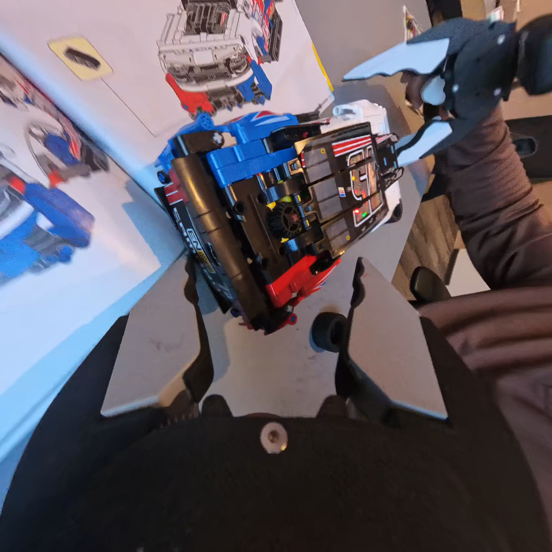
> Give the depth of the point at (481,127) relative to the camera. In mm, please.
327 mm.
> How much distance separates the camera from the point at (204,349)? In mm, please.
I'd estimate 75 mm.
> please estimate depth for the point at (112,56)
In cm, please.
Maybe 13.0 cm.
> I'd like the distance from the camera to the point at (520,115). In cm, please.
311.5 cm from the camera.
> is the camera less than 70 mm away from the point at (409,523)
yes
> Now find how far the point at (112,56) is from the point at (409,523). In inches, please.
Roughly 8.7 in.
